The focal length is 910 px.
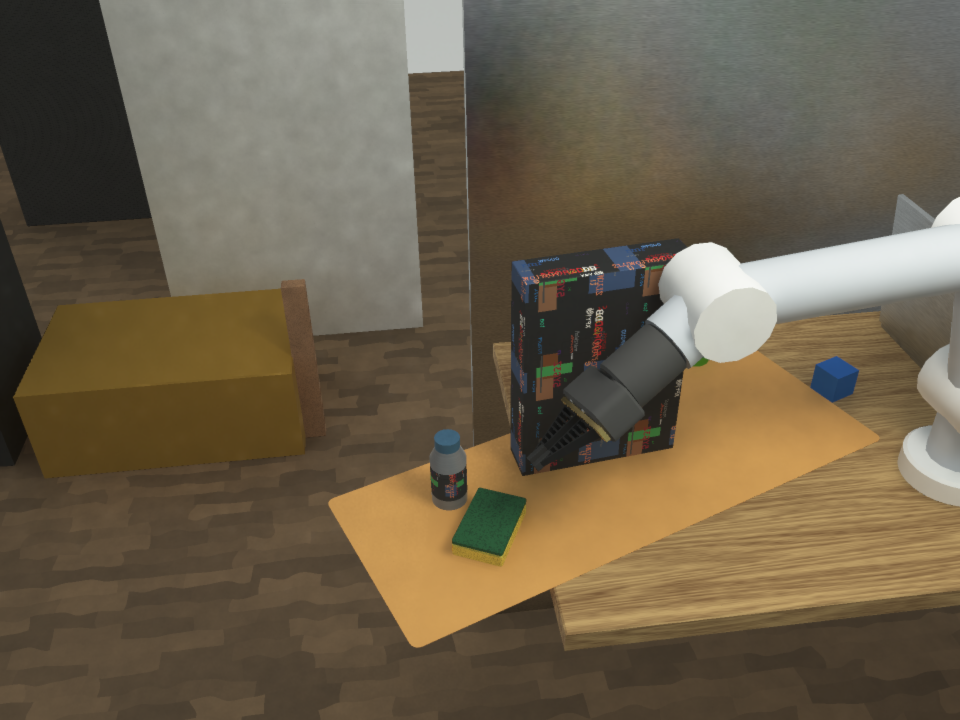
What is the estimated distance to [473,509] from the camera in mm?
1066

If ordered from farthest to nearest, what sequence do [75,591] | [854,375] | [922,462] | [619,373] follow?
1. [75,591]
2. [854,375]
3. [922,462]
4. [619,373]

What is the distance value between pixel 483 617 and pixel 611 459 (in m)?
0.299

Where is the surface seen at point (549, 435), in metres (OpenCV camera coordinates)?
(0.076, 0.083, 1.001)

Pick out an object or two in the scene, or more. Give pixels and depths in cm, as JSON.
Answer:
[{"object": "sponge", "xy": [489, 527], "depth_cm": 104.2}, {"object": "cube", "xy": [834, 379], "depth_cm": 124.4}]

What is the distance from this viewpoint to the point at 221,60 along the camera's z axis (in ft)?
8.242

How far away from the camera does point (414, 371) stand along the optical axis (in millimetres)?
2884

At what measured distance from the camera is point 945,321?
4.054 ft

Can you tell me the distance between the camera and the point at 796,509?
1.093 m

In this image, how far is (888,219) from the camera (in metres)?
1.618

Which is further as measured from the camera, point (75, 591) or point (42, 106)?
point (42, 106)

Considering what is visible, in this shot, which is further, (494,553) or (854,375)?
(854,375)

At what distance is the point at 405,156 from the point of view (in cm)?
273.7

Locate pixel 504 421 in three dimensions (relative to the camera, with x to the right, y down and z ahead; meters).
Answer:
(0.048, 0.120, 1.771)

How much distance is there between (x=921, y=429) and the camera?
1.158 meters

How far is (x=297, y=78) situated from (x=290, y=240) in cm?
51.1

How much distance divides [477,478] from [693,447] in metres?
0.287

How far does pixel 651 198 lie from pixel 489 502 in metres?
0.695
